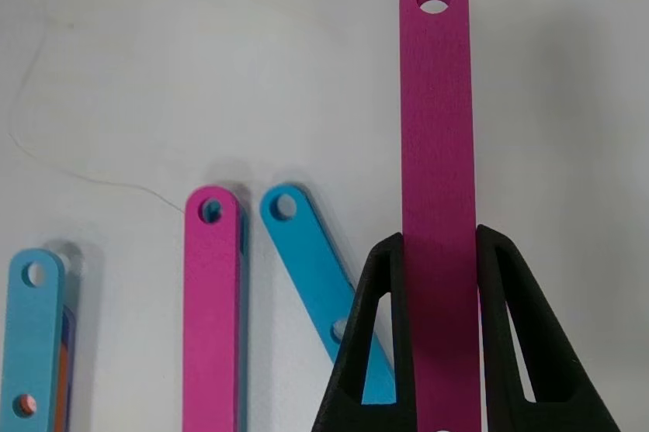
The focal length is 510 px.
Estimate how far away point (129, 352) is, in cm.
19.7
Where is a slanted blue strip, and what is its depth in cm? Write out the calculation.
Pixel: (32, 334)
Opposite edges: (1, 392), (56, 397)
Apparent size = √((56 − 1)² + (397 − 392)²) = 55 px
Physical size ≈ 2.1 cm
Depth = focal length × physical size / apparent size = 510 × 2.1 / 55 = 19.5 cm
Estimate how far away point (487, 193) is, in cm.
18.7
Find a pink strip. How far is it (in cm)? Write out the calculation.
Pixel: (436, 76)
Opposite edges: (404, 236), (474, 234)
Apparent size = √((474 − 404)² + (236 − 234)²) = 70 px
Physical size ≈ 1.8 cm
Depth = focal length × physical size / apparent size = 510 × 1.8 / 70 = 13.1 cm
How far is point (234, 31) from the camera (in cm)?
19.3
